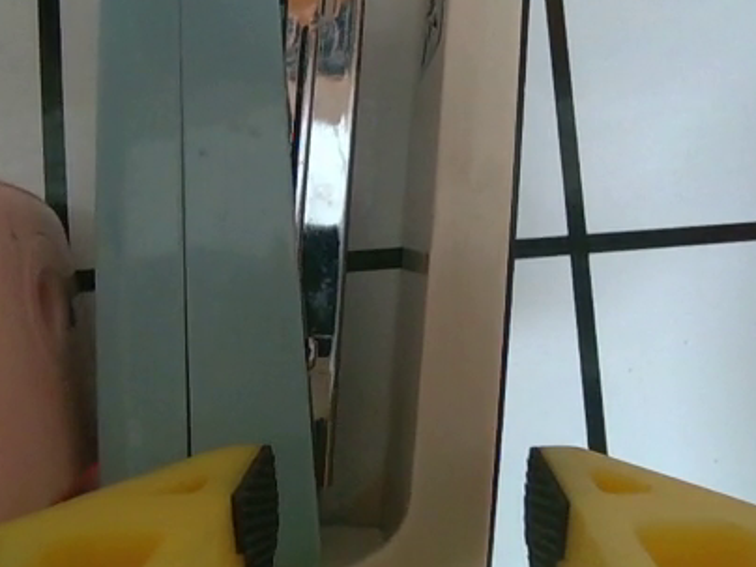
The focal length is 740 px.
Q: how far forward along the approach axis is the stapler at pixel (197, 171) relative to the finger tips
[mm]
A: 27
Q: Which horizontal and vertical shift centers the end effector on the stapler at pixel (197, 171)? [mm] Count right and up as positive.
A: [-29, +31]
